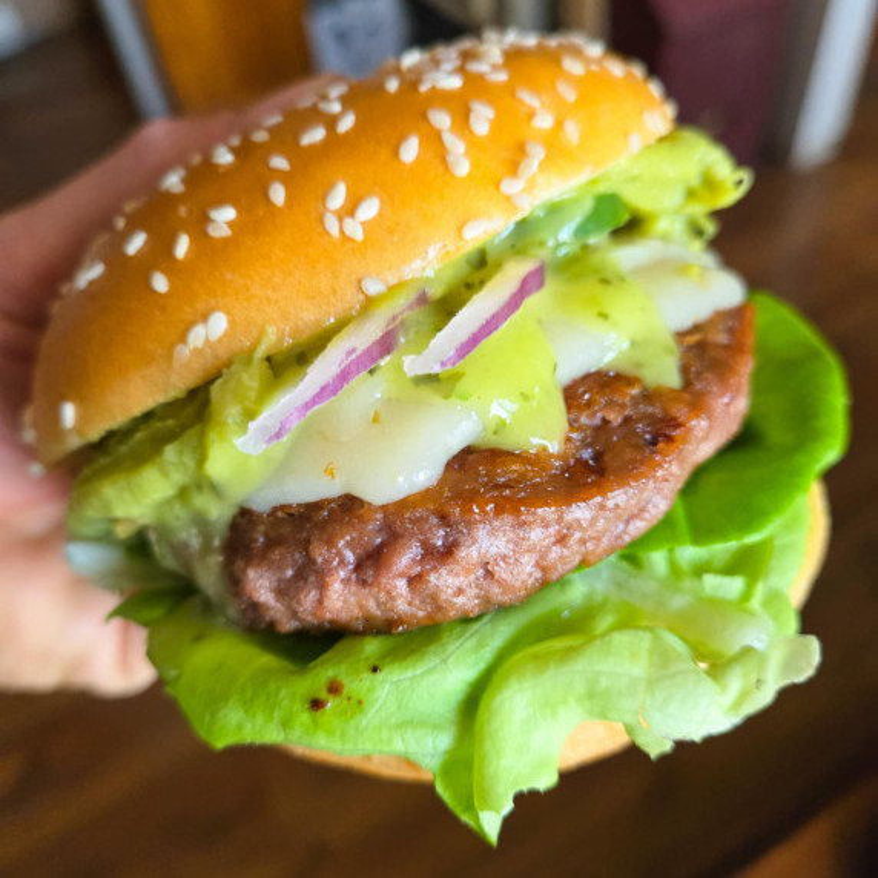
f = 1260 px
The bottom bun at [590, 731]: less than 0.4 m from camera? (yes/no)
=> Yes
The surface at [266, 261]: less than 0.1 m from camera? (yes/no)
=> No
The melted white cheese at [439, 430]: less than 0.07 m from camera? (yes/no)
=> No
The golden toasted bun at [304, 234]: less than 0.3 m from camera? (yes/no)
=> Yes
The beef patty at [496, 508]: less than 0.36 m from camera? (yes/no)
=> Yes
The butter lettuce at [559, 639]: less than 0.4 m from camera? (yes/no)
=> Yes
